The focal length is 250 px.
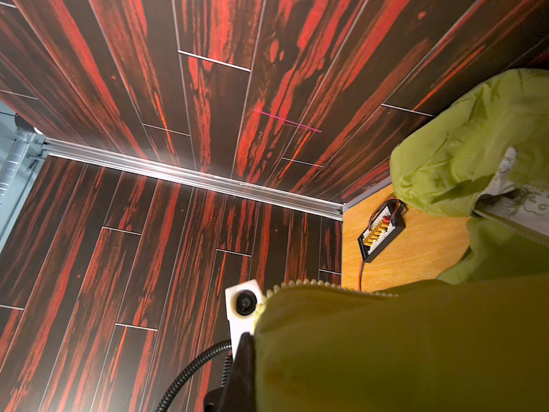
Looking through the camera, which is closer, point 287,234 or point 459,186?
point 459,186

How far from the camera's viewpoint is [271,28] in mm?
325

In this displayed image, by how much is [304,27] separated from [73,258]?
2.529ft

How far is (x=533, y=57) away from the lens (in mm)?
348

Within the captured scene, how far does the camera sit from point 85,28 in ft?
1.122

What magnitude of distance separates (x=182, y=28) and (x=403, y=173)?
1.362 ft

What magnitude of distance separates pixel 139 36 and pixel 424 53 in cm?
39.7

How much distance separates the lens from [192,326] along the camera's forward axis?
68.8 cm

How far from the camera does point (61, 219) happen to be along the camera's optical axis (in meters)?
0.674

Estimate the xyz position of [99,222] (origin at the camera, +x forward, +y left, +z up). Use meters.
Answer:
(0.699, 0.519, -0.045)

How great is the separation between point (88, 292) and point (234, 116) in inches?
23.43

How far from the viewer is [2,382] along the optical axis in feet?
1.789

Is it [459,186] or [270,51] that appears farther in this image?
[459,186]

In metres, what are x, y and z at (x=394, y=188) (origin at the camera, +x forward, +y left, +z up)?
(0.498, -0.226, 0.032)

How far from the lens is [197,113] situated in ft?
1.637

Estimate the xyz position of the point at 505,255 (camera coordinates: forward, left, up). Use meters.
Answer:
(0.299, -0.252, -0.051)

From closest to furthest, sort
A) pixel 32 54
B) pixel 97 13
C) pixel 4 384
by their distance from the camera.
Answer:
pixel 97 13, pixel 32 54, pixel 4 384

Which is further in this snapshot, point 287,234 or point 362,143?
point 287,234

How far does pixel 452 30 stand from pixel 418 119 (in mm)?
163

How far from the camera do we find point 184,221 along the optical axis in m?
0.765

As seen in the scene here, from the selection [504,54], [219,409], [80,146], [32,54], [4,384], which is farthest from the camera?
[80,146]

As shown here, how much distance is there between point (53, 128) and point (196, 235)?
0.478 metres

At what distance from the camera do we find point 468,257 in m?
0.340
